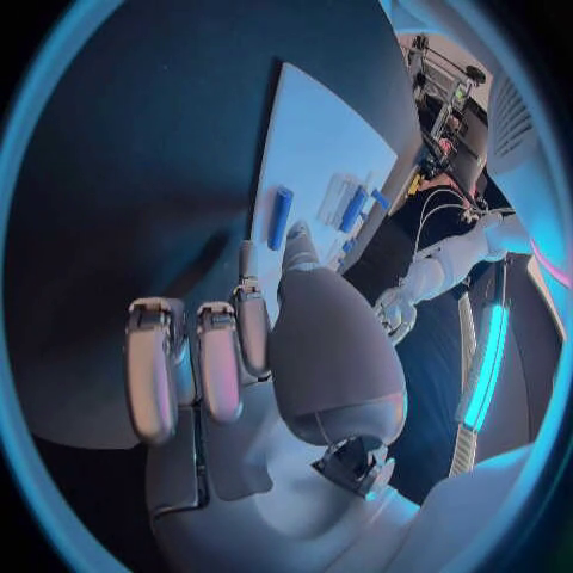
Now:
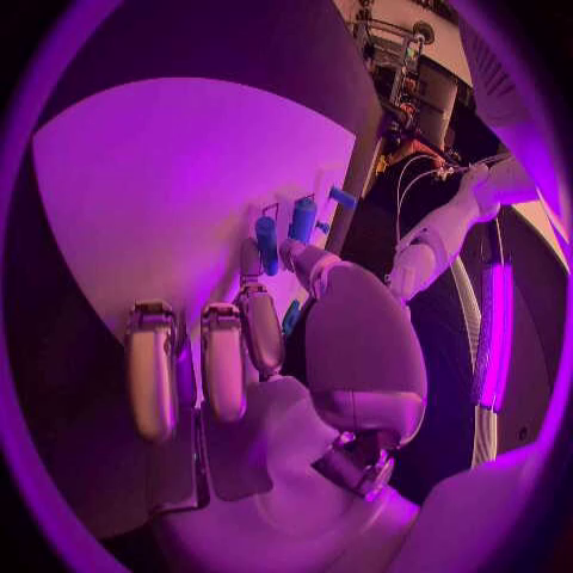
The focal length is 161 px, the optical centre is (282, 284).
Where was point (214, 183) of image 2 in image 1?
[328, 153]
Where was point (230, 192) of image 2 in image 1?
[331, 163]
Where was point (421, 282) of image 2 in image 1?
[429, 292]
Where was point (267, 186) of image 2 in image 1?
[345, 170]
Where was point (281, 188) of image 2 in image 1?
[349, 174]
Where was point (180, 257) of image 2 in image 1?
[302, 183]
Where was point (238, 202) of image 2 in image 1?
[332, 170]
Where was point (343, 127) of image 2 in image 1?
[390, 148]
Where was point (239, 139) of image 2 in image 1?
[344, 136]
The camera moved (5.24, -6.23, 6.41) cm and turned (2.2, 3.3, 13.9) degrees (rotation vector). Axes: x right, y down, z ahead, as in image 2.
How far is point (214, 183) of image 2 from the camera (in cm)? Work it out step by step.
In image 1: (328, 153)
Lens distortion: too large to triangulate
Depth by eye: about 8.2 cm
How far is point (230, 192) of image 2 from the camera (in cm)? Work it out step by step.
In image 1: (331, 163)
Lens distortion: too large to triangulate
Depth by eye: about 9.6 cm
